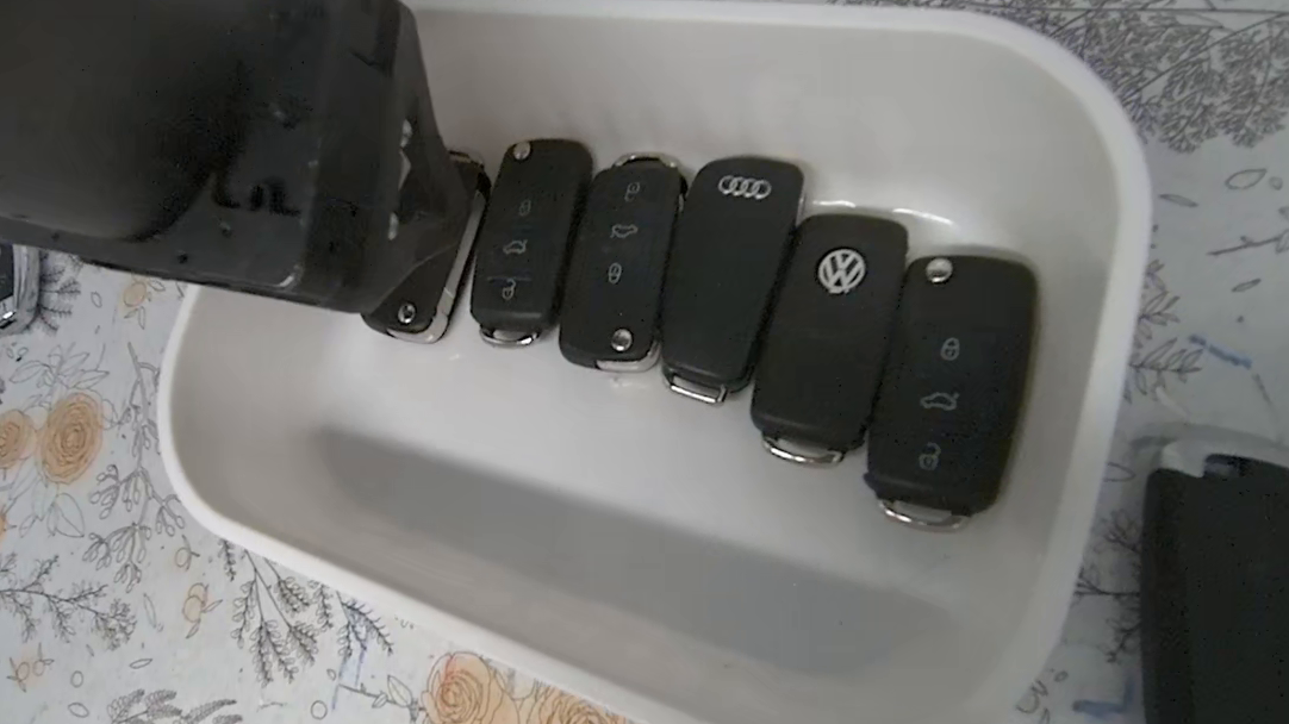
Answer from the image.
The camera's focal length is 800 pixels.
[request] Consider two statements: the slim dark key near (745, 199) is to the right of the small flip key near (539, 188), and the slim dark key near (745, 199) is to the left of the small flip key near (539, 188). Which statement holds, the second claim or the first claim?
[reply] the first claim
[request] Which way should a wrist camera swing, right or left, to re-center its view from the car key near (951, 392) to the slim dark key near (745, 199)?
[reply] left
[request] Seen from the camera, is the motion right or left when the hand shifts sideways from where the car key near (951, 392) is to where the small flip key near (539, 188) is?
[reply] left
